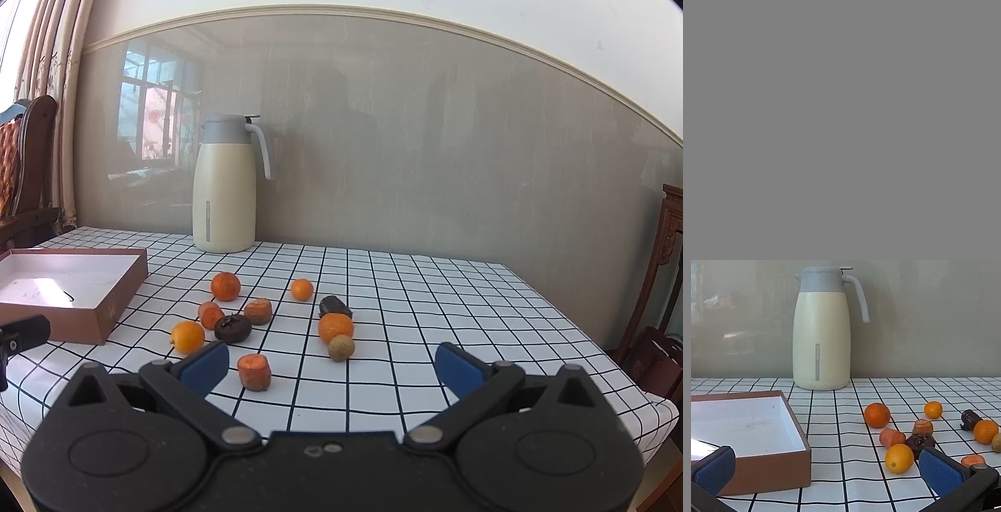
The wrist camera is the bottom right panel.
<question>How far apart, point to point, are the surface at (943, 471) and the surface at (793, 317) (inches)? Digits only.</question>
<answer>25.2</answer>
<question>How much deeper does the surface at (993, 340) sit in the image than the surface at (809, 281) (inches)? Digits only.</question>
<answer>7.1</answer>
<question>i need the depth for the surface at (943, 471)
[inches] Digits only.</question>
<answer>4.4</answer>
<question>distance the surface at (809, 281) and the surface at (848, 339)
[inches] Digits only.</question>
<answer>6.0</answer>
